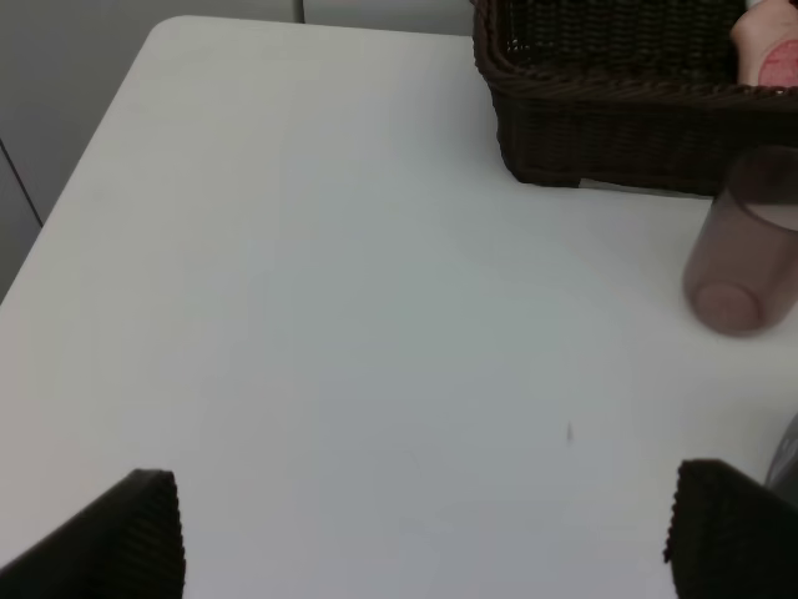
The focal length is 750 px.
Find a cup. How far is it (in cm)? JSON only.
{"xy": [741, 273], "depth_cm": 41.8}
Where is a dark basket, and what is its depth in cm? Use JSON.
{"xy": [619, 92], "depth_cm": 44.7}
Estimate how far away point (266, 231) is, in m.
0.503
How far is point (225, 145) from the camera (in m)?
0.554
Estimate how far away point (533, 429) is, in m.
0.416
